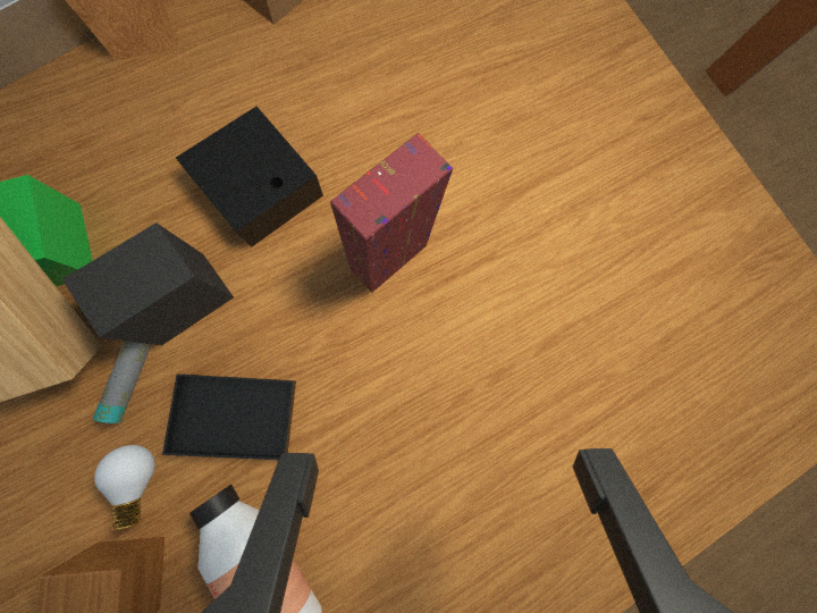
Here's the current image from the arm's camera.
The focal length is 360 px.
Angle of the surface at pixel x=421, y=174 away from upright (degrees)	90
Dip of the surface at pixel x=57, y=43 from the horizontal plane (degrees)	90
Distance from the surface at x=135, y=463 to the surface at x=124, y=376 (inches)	2.7
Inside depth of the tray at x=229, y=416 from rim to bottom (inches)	0.3
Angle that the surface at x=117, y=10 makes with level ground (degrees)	90
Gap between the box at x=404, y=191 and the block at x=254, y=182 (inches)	2.8
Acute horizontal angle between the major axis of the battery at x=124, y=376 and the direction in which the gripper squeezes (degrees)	75
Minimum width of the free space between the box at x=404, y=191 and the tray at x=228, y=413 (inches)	3.9
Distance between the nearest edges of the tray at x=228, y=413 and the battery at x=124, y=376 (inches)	1.2
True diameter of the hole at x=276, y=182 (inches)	0.4
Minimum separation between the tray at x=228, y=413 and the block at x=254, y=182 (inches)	4.5
